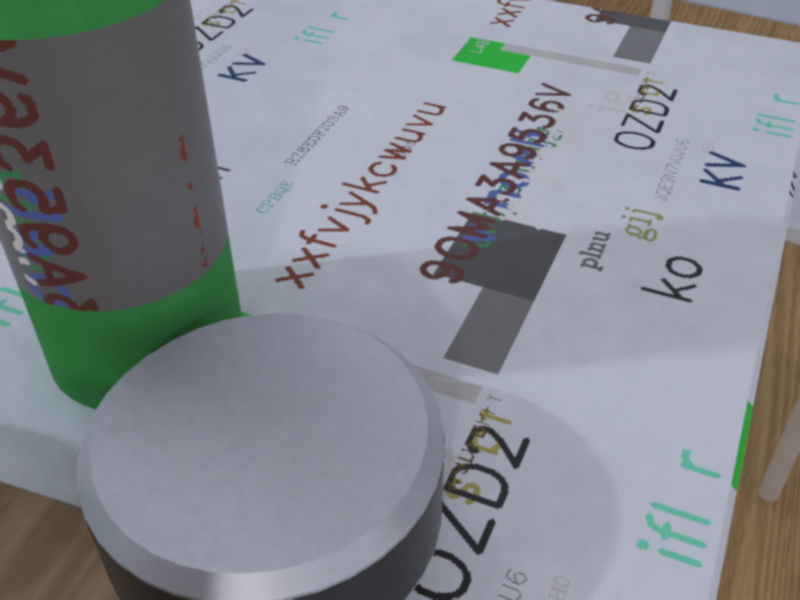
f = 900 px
[request] Straight-line distance, pixel (x=350, y=556) to the can at (x=266, y=466) (m)?
[reply] 0.029 m.
[request] Straight-line distance, pixel (x=546, y=382) to pixel (x=89, y=290) (m)?
[reply] 0.132 m.
[request] Straight-line distance, pixel (x=535, y=307) to pixel (x=190, y=427) (m)?
[reply] 0.129 m.
[request] Straight-line distance, pixel (x=762, y=194) to pixel (x=64, y=393) (m)?
[reply] 0.257 m.
[request] Distance of the can at (x=266, y=466) from the lens (m)?
[reply] 0.199 m.
[request] What distance separates pixel (x=546, y=382) from the camera (m)?
[reply] 0.269 m.
